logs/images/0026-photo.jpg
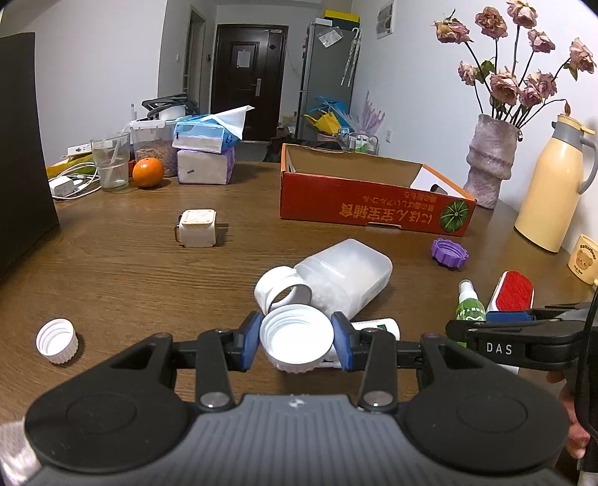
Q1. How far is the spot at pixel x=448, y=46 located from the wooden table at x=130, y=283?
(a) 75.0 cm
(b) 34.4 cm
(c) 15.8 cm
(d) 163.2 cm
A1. d

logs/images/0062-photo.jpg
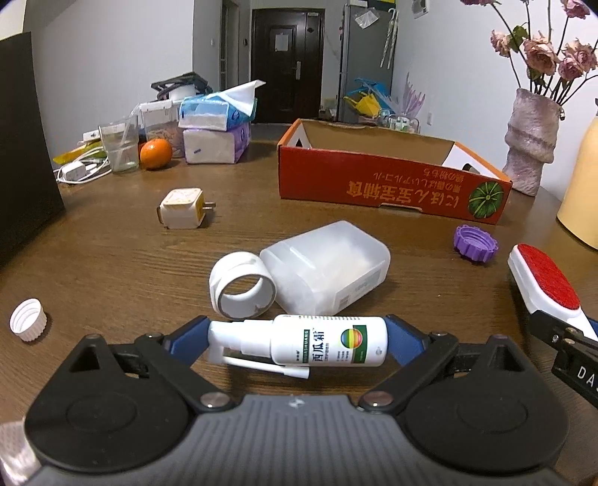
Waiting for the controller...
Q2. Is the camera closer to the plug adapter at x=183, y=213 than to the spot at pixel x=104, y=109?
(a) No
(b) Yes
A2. b

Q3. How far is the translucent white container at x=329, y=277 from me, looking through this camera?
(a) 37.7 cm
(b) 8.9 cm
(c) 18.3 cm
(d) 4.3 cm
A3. c

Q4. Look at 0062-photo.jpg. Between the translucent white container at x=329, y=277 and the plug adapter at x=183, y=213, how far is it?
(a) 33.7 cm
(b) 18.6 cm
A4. b

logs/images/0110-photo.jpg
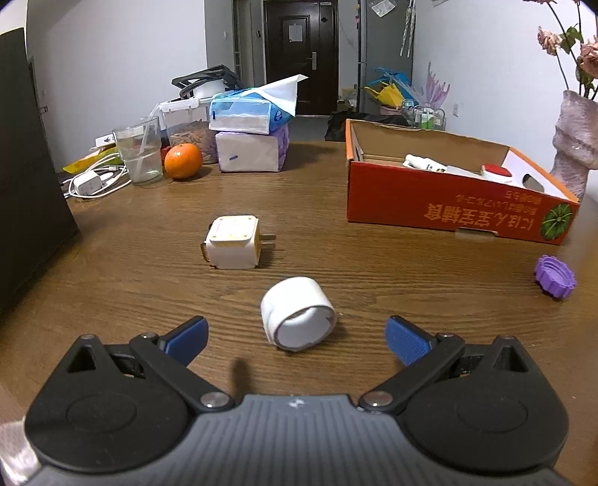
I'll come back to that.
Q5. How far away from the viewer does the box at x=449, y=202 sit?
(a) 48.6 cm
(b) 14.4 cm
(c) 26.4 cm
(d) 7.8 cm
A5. c

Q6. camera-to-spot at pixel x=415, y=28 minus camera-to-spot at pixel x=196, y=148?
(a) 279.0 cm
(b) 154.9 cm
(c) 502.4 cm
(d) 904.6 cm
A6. b

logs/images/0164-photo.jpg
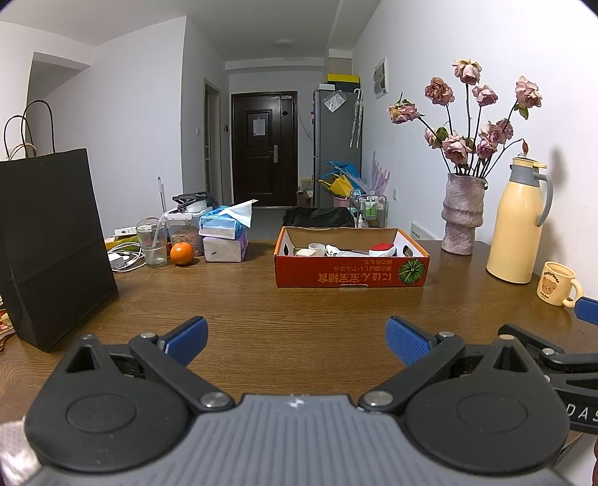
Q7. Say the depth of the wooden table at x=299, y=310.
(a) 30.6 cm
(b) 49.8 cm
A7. b

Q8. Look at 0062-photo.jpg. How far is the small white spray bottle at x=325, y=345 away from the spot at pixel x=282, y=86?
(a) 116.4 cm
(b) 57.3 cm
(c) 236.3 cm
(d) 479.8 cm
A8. d

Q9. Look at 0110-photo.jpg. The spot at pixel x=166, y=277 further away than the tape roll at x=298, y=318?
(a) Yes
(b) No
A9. a

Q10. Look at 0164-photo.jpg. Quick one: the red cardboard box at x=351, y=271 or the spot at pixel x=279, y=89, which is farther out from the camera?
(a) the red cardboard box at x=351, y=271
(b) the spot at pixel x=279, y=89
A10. b

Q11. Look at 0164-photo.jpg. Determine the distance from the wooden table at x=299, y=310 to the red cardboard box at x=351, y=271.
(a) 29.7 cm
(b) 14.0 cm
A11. b

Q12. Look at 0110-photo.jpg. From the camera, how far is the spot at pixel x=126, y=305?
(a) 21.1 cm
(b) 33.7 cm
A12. a

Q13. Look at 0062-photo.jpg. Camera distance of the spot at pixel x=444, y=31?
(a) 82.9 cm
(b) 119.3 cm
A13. b

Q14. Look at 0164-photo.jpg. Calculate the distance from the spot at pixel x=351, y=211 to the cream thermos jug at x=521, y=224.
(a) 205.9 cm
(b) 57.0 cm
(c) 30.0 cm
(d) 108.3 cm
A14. a

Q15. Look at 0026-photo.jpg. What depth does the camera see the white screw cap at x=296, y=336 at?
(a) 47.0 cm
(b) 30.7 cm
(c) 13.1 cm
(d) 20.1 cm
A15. c

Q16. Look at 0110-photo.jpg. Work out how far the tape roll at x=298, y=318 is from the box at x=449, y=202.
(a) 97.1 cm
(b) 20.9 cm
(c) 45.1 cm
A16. b

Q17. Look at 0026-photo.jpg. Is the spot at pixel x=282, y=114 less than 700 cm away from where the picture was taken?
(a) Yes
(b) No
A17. a

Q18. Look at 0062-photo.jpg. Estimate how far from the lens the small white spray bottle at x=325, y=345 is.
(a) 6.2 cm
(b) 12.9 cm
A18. b

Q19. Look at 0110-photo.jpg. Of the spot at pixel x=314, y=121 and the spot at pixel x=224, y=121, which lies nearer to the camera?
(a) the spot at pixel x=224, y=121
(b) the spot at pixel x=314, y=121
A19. a

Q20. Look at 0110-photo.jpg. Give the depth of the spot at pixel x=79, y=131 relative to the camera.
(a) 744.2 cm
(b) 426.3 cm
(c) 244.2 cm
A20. c

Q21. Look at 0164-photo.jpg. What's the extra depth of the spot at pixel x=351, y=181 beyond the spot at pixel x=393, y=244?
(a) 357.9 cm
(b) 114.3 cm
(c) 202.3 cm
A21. c

